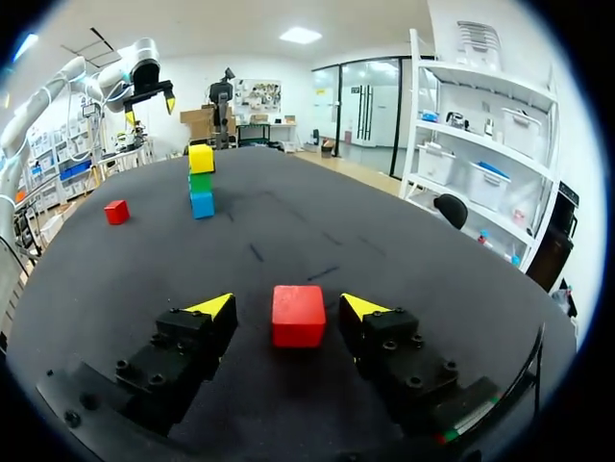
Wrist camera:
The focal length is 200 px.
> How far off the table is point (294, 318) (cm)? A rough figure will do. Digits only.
3
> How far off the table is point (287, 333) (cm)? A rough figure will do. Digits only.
2
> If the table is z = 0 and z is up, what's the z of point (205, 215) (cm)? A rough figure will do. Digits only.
0
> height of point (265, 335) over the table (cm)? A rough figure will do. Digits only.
0
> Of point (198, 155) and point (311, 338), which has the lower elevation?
point (311, 338)
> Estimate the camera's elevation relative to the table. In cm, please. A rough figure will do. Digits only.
12
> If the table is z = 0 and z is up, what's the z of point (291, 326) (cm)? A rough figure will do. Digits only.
3
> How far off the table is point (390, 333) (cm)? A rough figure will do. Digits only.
6
